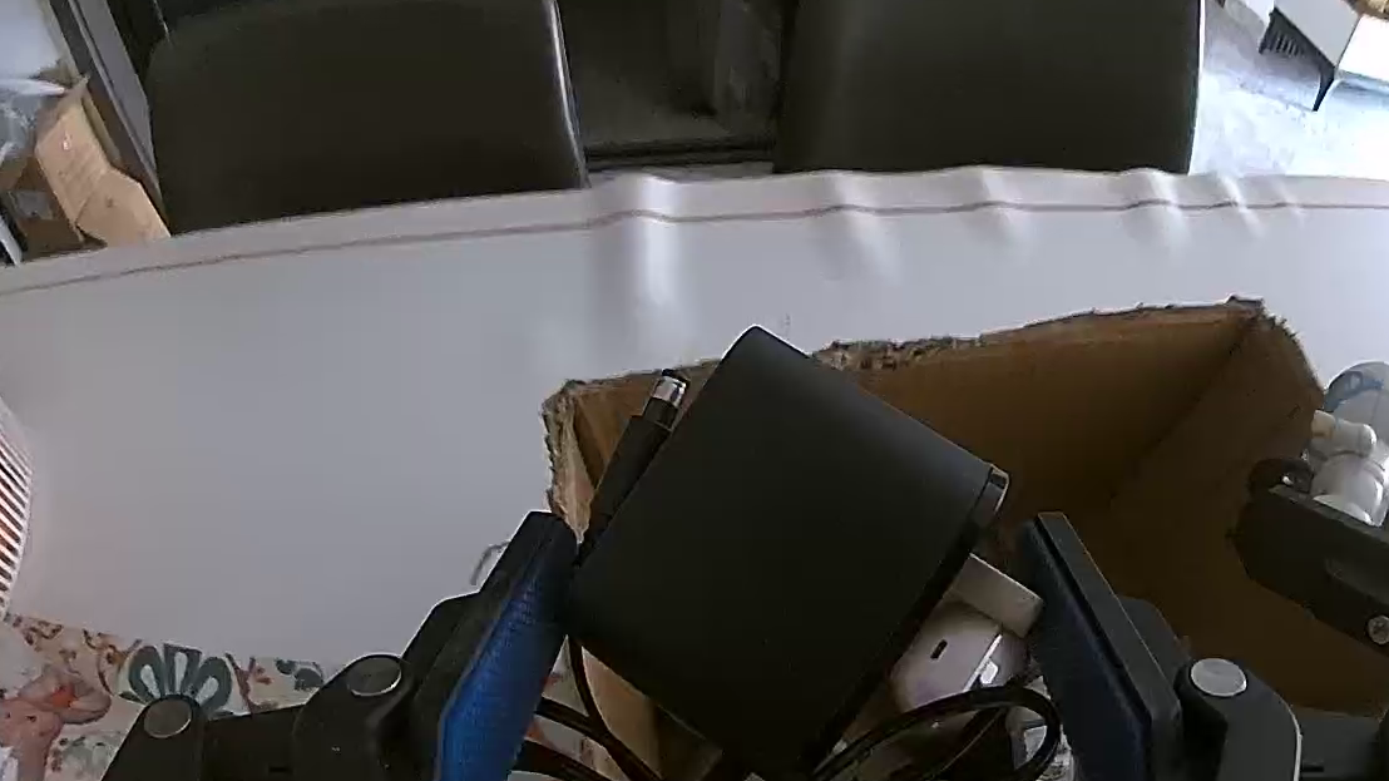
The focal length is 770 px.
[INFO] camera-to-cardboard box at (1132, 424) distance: 27.6 centimeters.
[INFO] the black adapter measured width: 4.1 centimeters.
